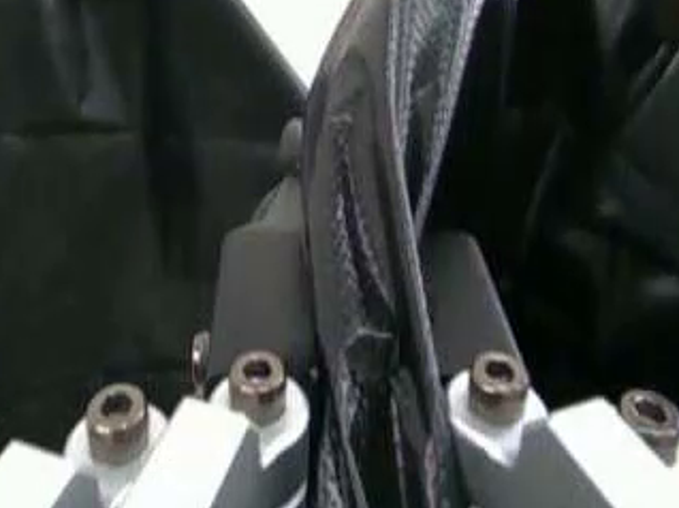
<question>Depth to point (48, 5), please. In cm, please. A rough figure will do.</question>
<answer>Its depth is about 37 cm.</answer>
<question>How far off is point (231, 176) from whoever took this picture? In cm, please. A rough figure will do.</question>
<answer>The camera is 44 cm from point (231, 176).</answer>
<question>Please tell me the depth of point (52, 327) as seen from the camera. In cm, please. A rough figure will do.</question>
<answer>About 39 cm.</answer>
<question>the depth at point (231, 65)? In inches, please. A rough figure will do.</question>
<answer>Roughly 17 in from the viewpoint.</answer>
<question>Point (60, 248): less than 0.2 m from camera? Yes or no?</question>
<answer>no</answer>
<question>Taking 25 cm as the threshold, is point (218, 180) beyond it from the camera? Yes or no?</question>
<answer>yes</answer>
